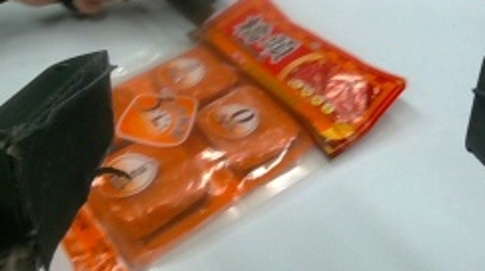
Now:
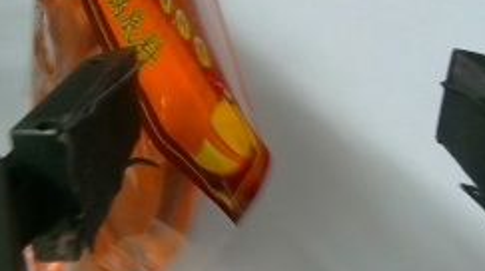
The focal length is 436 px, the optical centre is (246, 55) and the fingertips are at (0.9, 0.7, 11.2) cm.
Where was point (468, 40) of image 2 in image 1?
[447, 76]
